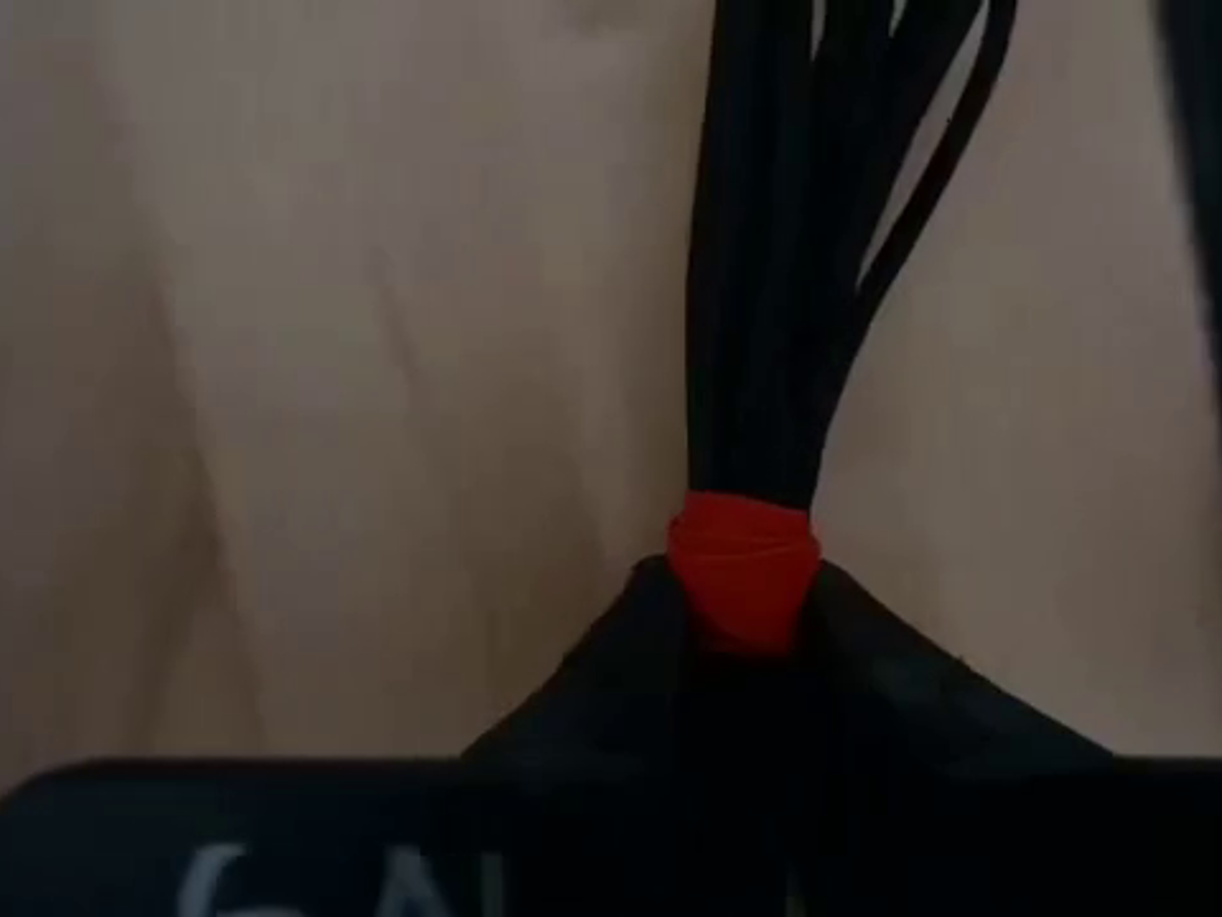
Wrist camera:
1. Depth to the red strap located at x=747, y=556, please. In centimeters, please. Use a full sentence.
The range from the camera to the red strap located at x=747, y=556 is 9.6 cm.
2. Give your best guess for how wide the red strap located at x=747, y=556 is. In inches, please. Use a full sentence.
The width across the red strap located at x=747, y=556 works out to 0.6 in.
